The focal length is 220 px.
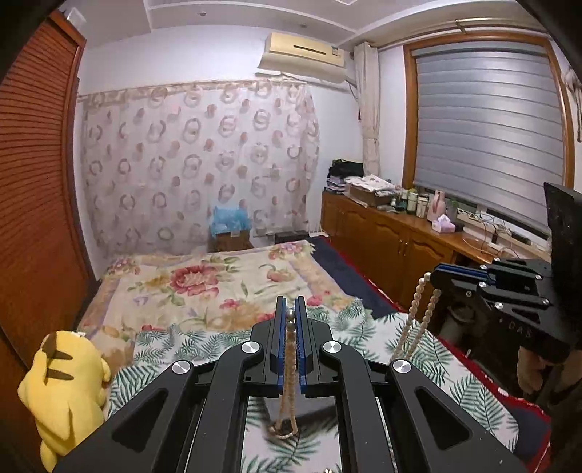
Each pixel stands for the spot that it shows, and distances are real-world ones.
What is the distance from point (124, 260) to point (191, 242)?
88.5cm

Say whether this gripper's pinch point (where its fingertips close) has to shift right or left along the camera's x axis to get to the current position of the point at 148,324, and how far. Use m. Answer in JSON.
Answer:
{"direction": "left", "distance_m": 0.590}

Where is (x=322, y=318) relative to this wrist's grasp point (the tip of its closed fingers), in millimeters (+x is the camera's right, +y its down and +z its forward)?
(120, 236, 688)

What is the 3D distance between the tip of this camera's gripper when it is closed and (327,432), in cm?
27.7

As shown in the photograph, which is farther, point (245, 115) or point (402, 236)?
point (245, 115)

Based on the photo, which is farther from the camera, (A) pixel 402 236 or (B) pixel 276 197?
(B) pixel 276 197

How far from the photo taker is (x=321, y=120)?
2009 millimetres

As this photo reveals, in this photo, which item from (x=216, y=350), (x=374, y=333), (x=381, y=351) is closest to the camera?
(x=381, y=351)

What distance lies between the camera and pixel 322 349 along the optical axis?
7.7 cm

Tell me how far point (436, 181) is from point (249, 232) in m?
1.73

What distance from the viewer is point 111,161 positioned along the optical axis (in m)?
1.37

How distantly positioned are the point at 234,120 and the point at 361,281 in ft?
5.51

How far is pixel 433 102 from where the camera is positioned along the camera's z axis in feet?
4.35

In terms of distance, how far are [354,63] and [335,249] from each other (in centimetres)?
205.5

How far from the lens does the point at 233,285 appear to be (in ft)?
3.62

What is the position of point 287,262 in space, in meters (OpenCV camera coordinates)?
(-0.020, 0.090, 1.338)

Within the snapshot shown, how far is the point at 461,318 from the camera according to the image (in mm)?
1199

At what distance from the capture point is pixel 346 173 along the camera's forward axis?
6.789 ft

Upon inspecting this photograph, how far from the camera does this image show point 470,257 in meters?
0.96

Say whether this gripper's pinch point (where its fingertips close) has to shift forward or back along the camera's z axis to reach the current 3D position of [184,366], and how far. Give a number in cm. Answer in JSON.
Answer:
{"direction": "back", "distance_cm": 6.8}

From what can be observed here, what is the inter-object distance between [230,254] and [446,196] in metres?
1.71

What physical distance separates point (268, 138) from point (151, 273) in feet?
5.02

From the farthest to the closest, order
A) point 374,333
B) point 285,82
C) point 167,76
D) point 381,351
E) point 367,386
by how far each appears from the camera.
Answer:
point 285,82, point 167,76, point 374,333, point 381,351, point 367,386

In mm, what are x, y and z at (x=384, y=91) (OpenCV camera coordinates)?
(941, -1569, 1701)

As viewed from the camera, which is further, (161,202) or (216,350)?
(161,202)

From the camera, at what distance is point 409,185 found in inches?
70.37

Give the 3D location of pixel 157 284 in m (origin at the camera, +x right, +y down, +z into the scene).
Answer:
(-0.696, 0.195, 1.015)
